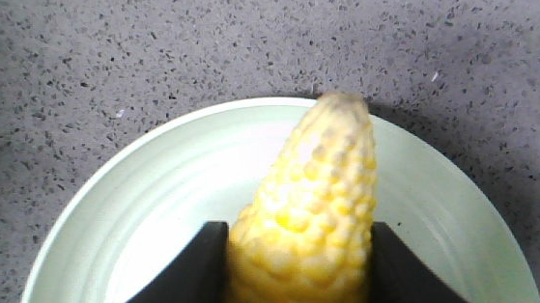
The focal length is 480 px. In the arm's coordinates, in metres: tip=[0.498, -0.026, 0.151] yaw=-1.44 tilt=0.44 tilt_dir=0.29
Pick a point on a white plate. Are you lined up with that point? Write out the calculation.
White plate: at (191, 172)
Where the gripper would land: (295, 256)
Error right in the picture: about -0.050 m
Error up in the picture: about 0.020 m
Picture right, in the arm's axes = (cos(yaw), sin(yaw)) = (cos(-1.44), sin(-1.44)) = (0.130, -0.991)
Picture up, in the arm's axes = (-sin(yaw), cos(yaw)) = (0.991, 0.130)
Move = error right * picture right + error up * picture up = -0.050 * (0.130, -0.991) + 0.020 * (0.991, 0.130) = (0.013, 0.052) m
New position = tip + move = (0.498, -0.026) + (0.013, 0.052) = (0.511, 0.026) m
Distance to move = sqrt(0.013^2 + 0.052^2) = 0.054 m
Lined up (within 0.02 m)? 0.054 >= 0.02, so no
